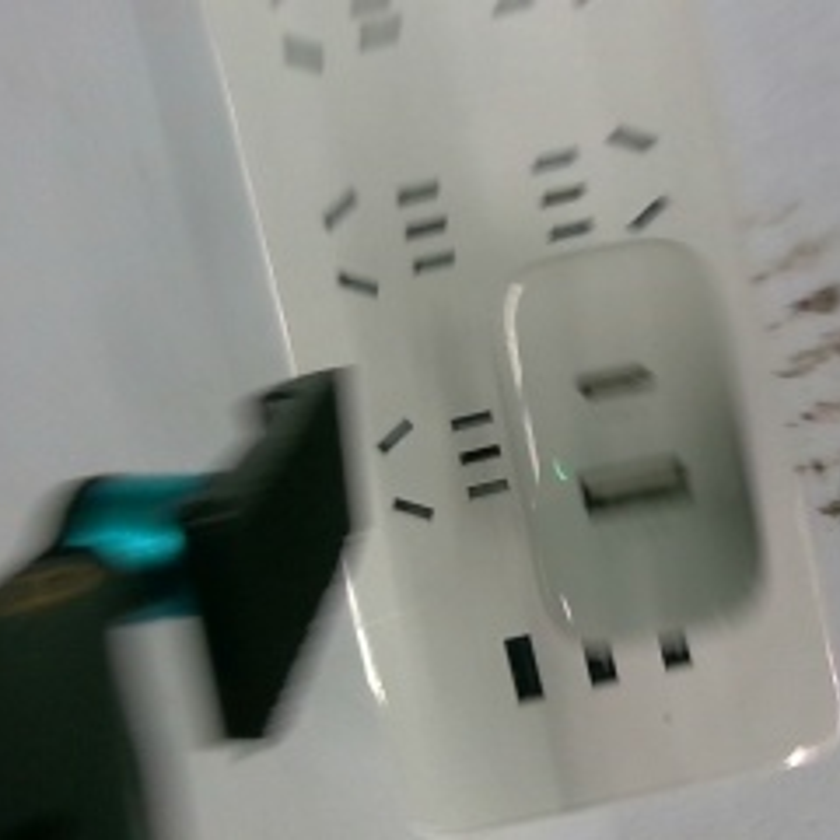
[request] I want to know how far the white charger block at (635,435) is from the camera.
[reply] About 0.145 metres.
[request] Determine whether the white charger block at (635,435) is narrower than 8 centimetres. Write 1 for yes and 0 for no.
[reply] 1
